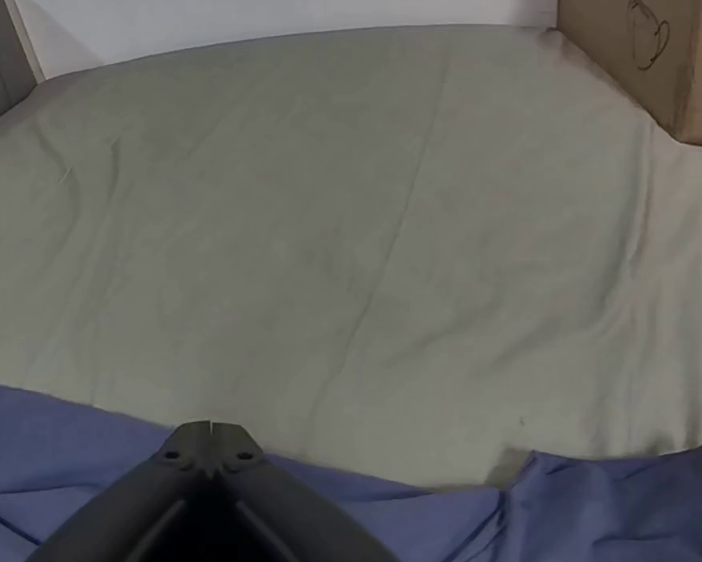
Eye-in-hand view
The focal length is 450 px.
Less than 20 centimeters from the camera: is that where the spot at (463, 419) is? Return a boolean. False
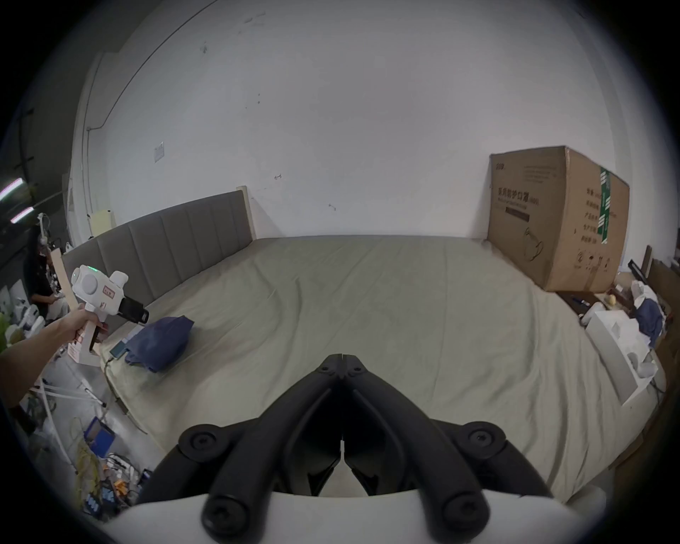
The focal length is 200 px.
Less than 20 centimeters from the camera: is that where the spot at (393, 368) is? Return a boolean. False
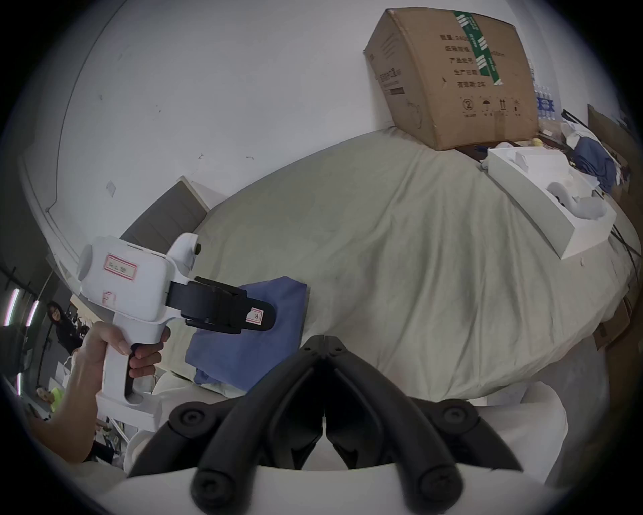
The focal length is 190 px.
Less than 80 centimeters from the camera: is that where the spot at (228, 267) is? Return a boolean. True
